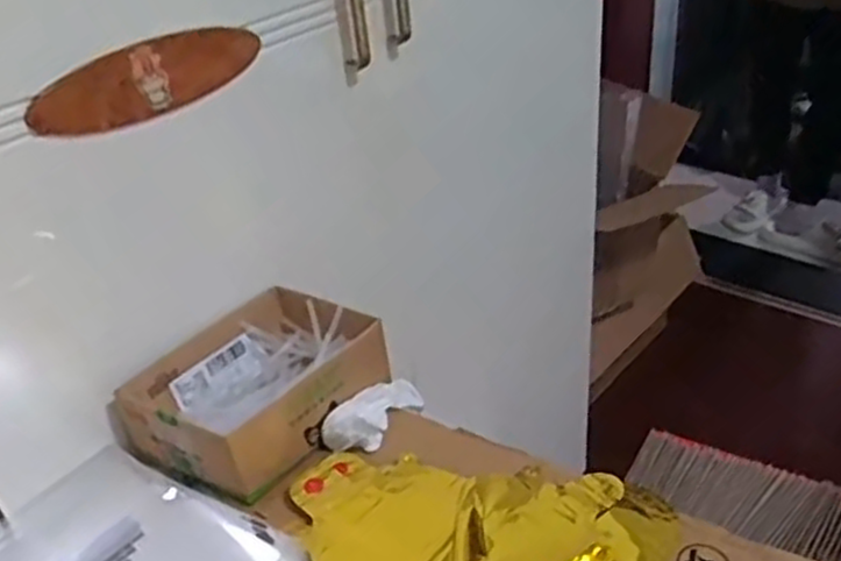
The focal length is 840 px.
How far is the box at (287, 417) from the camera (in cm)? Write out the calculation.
Opposite edges: (154, 466), (371, 314)
Real size ≈ 22.0 cm
Size in the image = √((371 − 154)² + (466 − 314)²) = 265 px
Distance = focal length × real size ÷ size in the image = 840 × 22.0 ÷ 265 = 69.7 cm
